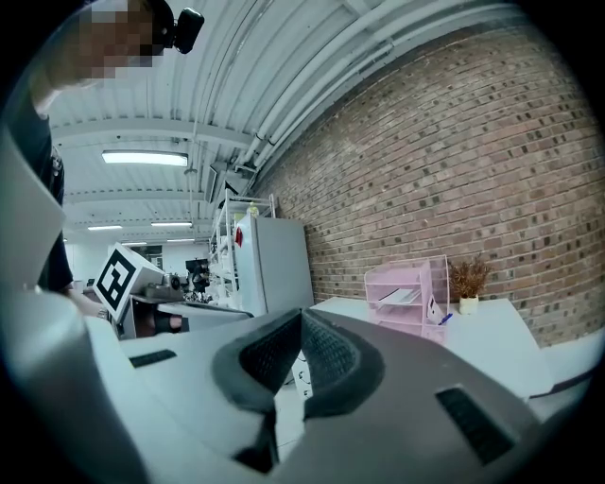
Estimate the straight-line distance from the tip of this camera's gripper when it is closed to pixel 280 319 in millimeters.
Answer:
18

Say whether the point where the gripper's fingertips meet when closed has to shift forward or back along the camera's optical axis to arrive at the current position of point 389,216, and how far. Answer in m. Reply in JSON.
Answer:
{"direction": "forward", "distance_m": 0.710}

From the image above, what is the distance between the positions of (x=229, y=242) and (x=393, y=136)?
1.658 m

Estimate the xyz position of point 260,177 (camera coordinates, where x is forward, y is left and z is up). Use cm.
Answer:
(227.9, 69.5, 103.3)

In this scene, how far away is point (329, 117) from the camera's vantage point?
43.96 inches

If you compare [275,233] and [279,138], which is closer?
[275,233]

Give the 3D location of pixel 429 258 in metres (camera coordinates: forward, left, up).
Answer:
(0.636, -0.718, -0.116)

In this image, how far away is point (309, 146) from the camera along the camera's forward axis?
1.344 metres

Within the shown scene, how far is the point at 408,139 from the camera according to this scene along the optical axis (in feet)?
2.159

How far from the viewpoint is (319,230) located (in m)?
1.288

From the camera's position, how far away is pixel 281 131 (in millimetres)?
1314

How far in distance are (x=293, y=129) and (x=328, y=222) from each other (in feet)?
3.469

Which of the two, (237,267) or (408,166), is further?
(237,267)

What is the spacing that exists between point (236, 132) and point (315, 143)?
1.099m

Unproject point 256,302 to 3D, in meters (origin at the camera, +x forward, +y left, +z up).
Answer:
(0.991, 0.334, -0.482)

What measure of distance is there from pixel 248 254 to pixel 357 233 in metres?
0.840

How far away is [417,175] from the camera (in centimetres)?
66.1

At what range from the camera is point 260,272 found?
1.004 metres

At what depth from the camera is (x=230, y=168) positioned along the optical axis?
1.979 meters

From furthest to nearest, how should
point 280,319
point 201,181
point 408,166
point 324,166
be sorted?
1. point 201,181
2. point 324,166
3. point 408,166
4. point 280,319

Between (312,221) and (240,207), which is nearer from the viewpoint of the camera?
(312,221)

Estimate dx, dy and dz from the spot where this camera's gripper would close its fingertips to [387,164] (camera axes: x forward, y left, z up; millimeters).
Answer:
(689, -571, 538)

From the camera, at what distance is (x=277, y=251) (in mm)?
1126

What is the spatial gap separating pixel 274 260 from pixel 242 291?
0.482 m

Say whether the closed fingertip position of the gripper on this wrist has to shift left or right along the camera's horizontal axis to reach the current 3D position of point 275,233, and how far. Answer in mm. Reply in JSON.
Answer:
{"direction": "left", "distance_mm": 202}

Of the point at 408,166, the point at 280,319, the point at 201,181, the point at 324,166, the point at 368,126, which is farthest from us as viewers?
the point at 201,181

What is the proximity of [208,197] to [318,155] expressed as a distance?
7.895 ft
